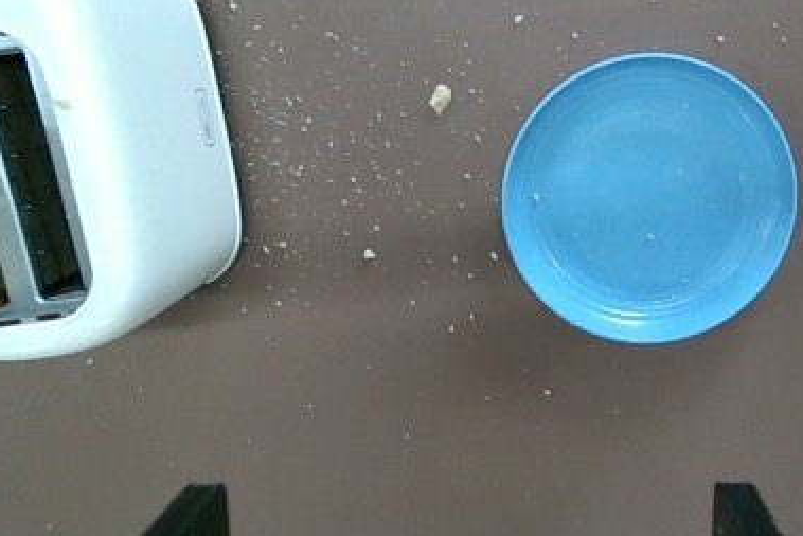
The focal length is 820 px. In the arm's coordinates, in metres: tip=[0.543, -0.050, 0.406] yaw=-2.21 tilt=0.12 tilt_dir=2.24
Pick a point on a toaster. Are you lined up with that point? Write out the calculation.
Toaster: pixel (68, 54)
Where the gripper would land: (529, 163)
Error right in the image: about -0.222 m
Error up in the image: about 0.084 m
Image right, in the arm's axes = (cos(yaw), sin(yaw)) = (cos(-2.21), sin(-2.21)) = (-0.597, -0.803)
Image up, in the arm's axes = (-sin(yaw), cos(yaw)) = (0.803, -0.597)
Move = error right * image right + error up * image up = -0.222 * (-0.597, -0.803) + 0.084 * (0.803, -0.597) = (0.200, 0.128) m
Goal = tip + move = (0.543, -0.050) + (0.200, 0.128) = (0.743, 0.078) m
Distance to move = sqrt(0.200^2 + 0.128^2) = 0.237 m
Lined up (within 0.02 m)? 0.237 >= 0.02, so no
